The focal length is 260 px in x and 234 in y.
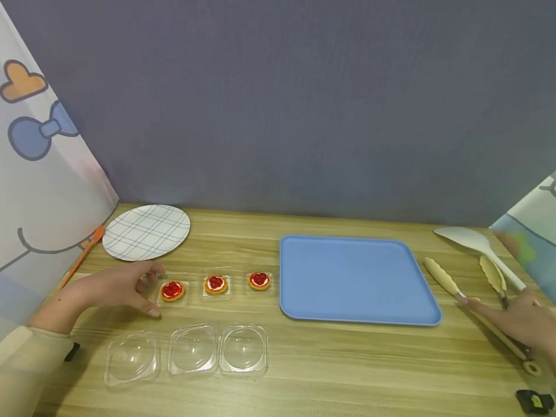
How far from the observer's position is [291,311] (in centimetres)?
49.3

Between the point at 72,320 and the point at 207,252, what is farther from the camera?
the point at 207,252

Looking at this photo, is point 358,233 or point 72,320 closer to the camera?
point 72,320

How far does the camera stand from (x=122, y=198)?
68.7cm

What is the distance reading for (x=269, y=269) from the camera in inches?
21.91

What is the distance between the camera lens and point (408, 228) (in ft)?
2.31

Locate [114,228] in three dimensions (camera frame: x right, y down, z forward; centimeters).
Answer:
(-39.9, 5.5, 61.4)

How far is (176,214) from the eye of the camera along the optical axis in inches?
26.43

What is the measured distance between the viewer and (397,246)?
0.63 metres

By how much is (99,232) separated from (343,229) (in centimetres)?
59.5

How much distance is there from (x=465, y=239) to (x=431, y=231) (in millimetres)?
73

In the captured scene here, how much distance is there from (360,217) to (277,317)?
1.181 feet

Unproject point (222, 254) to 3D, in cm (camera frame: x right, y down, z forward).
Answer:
(-12.4, 11.5, 57.9)

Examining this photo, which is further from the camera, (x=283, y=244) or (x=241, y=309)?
(x=283, y=244)

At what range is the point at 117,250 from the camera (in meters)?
0.57

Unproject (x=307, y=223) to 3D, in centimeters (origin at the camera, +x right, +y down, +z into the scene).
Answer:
(7.5, 4.3, 67.0)

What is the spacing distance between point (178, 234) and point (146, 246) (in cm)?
7.7

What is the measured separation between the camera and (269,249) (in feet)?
1.97

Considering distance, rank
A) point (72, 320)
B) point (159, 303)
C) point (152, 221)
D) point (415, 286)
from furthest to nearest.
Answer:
1. point (152, 221)
2. point (415, 286)
3. point (159, 303)
4. point (72, 320)

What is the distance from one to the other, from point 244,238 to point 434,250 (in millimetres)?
459

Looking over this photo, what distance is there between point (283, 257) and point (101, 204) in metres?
0.47

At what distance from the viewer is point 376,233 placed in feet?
2.23

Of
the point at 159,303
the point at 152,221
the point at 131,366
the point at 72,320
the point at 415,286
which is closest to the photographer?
the point at 72,320
